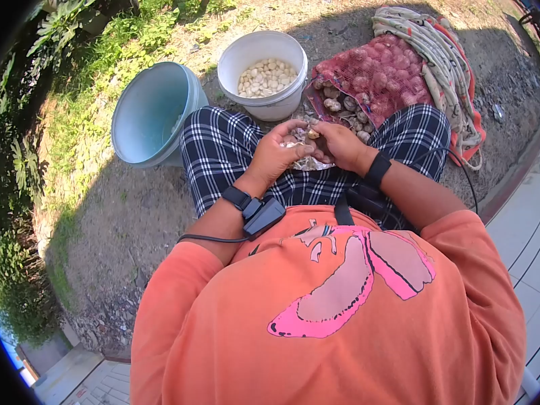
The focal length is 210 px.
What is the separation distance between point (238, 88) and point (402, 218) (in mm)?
671

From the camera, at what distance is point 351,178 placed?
0.38m

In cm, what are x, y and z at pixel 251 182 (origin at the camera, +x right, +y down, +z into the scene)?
(-2.9, -3.1, 32.2)

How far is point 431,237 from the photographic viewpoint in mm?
230

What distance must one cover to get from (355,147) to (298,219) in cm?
14.5

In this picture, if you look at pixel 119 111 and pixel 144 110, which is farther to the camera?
pixel 144 110

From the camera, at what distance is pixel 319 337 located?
14.6 centimetres

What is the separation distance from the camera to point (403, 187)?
0.856 feet

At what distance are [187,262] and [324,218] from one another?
0.674 feet

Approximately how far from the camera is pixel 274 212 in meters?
0.31

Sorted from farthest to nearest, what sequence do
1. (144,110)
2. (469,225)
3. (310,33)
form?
(310,33) → (144,110) → (469,225)

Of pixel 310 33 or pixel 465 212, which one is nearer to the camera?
pixel 465 212

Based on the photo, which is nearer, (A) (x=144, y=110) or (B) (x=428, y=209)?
(B) (x=428, y=209)

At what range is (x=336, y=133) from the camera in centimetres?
30.4

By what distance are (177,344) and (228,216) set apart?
19.3 centimetres

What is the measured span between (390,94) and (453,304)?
0.69 m

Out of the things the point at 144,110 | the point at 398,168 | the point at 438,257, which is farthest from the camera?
the point at 144,110

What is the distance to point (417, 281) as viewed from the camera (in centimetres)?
14.3

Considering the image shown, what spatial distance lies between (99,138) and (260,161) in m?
1.26

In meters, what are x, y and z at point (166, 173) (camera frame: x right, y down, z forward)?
(-0.464, -0.125, 0.838)

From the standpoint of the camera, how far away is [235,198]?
1.017ft

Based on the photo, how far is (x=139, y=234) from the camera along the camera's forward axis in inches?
34.37

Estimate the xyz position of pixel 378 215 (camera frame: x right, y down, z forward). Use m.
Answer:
(0.179, 0.022, 0.312)
